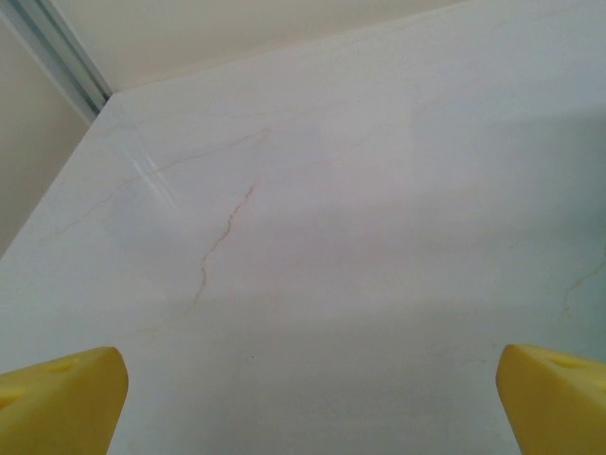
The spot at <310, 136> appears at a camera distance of twenty-nine centimetres.
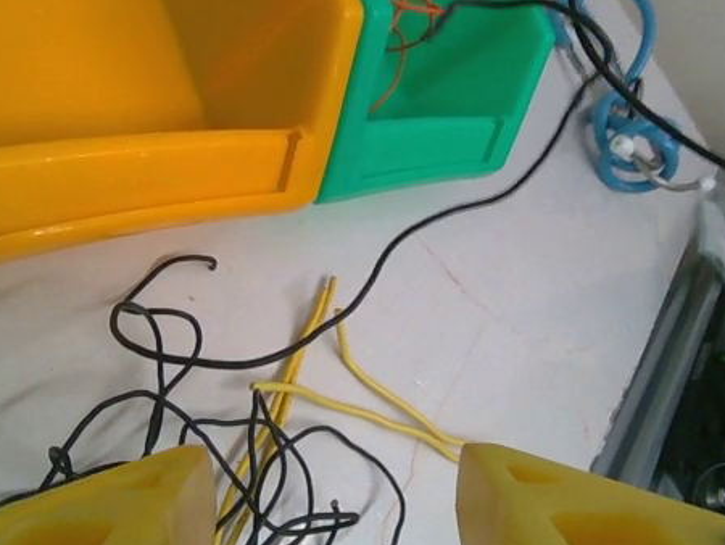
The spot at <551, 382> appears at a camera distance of thirty-two centimetres.
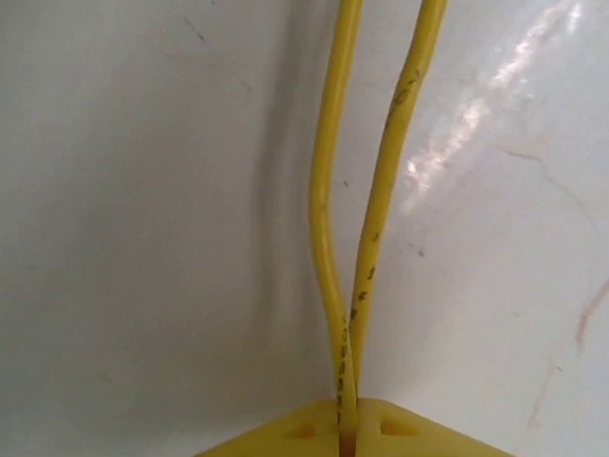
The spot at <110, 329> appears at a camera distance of nine centimetres.
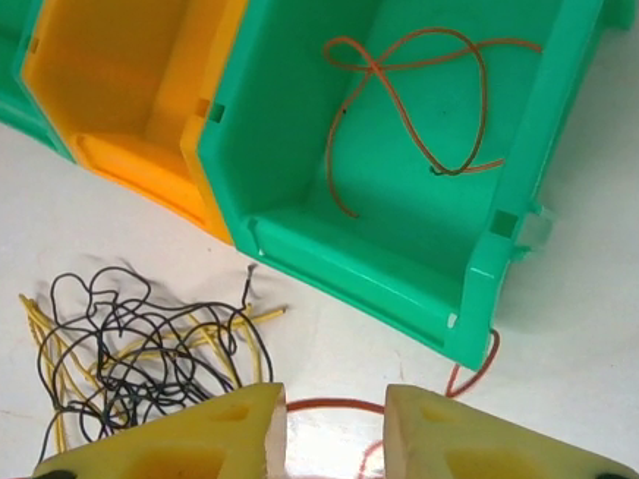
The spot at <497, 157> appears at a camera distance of twenty-four centimetres.
